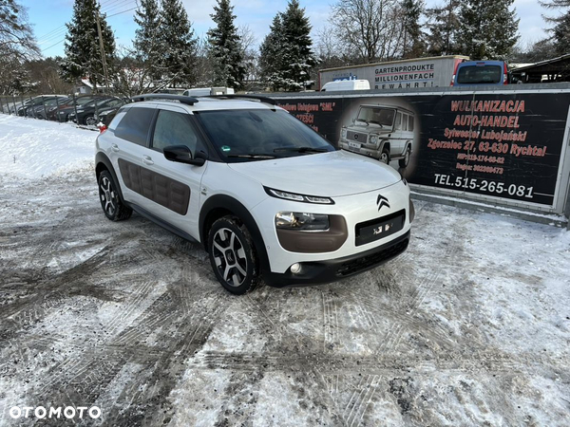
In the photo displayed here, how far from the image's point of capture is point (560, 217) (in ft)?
17.2

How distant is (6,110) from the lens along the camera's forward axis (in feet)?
110

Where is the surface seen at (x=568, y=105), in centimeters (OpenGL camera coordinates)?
(364, 138, -501)

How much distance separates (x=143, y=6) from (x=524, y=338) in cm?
1905

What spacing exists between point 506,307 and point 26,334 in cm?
399

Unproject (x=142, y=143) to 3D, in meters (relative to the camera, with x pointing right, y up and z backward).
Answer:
(-1.70, 0.84, -4.67)

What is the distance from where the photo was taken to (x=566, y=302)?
11.3 ft

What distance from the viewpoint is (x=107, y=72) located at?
19.0 metres

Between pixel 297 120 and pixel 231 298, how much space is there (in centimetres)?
236

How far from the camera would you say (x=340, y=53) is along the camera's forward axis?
4300cm

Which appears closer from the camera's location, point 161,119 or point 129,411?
point 129,411

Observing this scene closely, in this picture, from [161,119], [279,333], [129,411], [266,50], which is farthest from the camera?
[266,50]

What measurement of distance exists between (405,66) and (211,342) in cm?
1873

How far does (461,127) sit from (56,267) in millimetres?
5935

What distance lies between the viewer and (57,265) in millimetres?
4371

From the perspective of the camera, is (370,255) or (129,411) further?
(370,255)

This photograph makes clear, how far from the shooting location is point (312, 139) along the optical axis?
443 centimetres

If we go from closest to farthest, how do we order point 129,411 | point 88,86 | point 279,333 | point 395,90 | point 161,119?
point 129,411, point 279,333, point 161,119, point 395,90, point 88,86

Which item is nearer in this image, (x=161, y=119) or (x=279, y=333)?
(x=279, y=333)

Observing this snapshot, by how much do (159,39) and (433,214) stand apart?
1798 centimetres

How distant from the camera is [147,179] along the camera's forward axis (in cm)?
449

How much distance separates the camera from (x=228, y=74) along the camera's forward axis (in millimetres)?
39000

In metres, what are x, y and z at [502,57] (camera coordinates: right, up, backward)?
(20.75, 14.94, -37.28)
